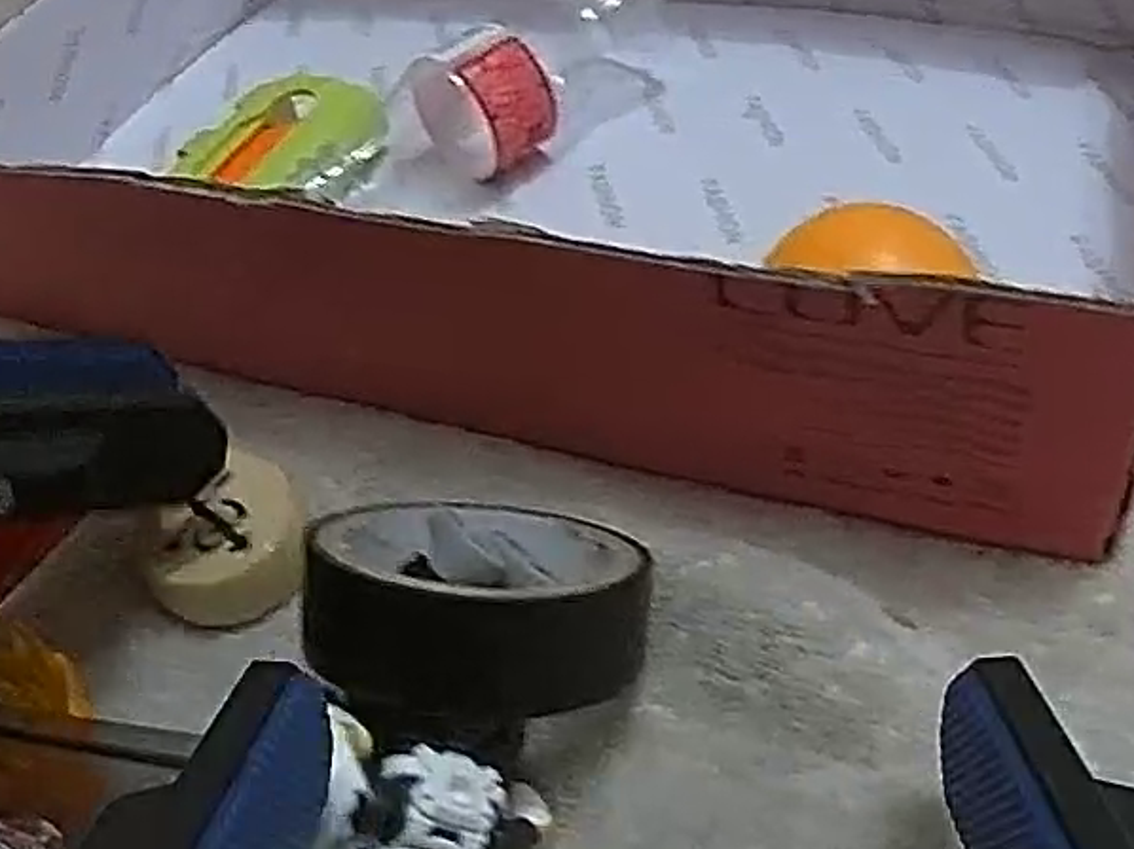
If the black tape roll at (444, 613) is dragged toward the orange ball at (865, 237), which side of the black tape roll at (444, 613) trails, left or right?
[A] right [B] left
[B]

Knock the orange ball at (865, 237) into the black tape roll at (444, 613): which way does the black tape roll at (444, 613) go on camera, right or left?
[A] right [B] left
[B]

